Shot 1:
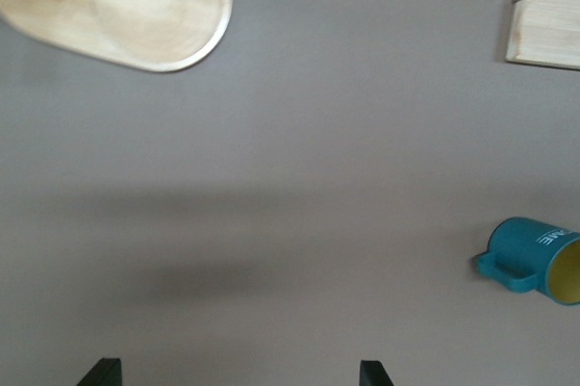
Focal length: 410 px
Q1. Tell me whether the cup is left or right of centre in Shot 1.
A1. right

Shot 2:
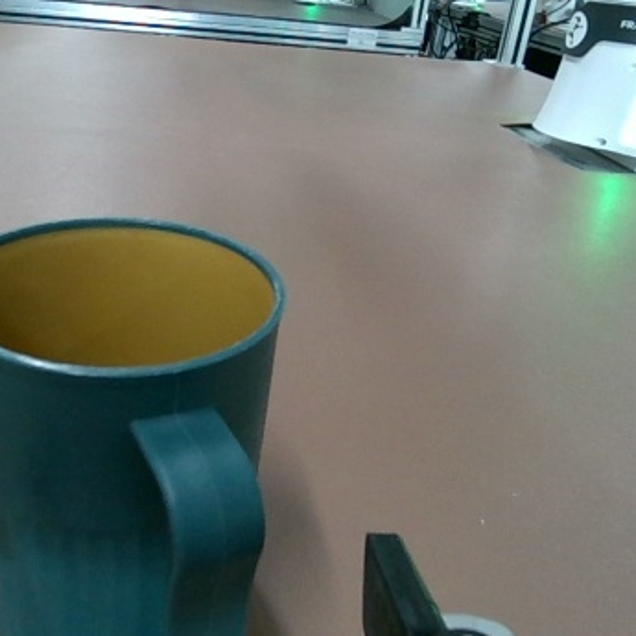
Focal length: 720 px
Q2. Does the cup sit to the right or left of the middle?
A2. left

